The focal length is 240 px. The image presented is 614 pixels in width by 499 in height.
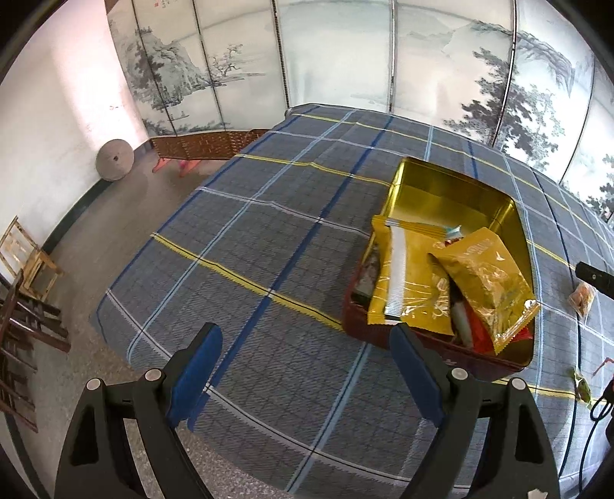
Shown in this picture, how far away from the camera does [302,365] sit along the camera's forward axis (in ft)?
0.60

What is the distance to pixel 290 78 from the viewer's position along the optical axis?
869 millimetres

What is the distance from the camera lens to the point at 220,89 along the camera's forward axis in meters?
1.03

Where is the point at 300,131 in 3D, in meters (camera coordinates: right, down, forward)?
(-0.011, -0.272, 0.447)

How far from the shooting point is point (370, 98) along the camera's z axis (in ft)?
2.78

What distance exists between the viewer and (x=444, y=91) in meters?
0.66

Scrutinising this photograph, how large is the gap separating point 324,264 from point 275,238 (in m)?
0.07

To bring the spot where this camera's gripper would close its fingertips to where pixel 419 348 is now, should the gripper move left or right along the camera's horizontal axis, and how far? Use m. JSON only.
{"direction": "right", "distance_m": 0.046}

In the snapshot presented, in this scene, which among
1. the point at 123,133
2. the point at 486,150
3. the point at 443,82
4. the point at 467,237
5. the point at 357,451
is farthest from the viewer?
the point at 123,133

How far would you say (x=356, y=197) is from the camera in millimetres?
303

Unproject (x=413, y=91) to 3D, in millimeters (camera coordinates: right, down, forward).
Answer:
(455, -717, 738)

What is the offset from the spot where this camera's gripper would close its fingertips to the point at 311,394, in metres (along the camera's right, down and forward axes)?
(0.005, 0.072, 0.037)

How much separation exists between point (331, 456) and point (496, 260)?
0.20 metres

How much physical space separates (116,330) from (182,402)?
235 millimetres

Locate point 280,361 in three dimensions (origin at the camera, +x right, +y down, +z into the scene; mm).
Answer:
(-21, 84, 186)

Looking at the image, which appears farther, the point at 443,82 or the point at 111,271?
the point at 111,271

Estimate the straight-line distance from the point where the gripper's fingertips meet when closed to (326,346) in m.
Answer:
0.07

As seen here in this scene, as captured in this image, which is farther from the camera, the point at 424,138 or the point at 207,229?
the point at 424,138

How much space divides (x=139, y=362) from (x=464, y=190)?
0.45m

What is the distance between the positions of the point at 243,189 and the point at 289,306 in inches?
8.01

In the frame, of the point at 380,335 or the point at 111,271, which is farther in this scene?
the point at 111,271

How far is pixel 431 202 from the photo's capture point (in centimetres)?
28.9

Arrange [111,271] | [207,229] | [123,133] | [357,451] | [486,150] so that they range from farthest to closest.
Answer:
[123,133], [111,271], [486,150], [207,229], [357,451]

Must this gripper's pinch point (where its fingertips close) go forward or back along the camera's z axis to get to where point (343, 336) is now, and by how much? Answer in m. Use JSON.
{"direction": "forward", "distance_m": 0.065}

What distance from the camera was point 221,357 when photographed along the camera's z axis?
190mm

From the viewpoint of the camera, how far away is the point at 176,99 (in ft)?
3.76

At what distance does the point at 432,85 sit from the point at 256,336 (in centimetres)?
107.5
